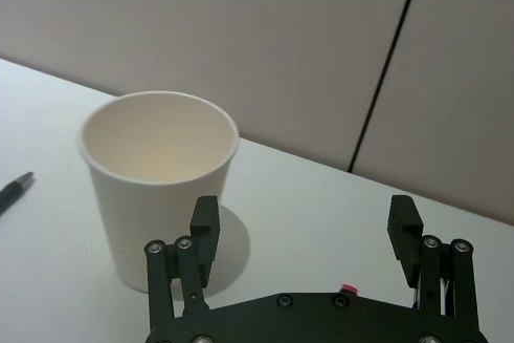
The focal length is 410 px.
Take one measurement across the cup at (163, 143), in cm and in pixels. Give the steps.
Real size ≈ 9.2 cm
Opposite edges: (103, 222), (199, 98)
Size in the image = √((199 - 103)² + (222 - 98)²) = 157 px
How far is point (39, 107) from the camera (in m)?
0.414
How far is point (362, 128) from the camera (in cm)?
38.5
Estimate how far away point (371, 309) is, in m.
0.111
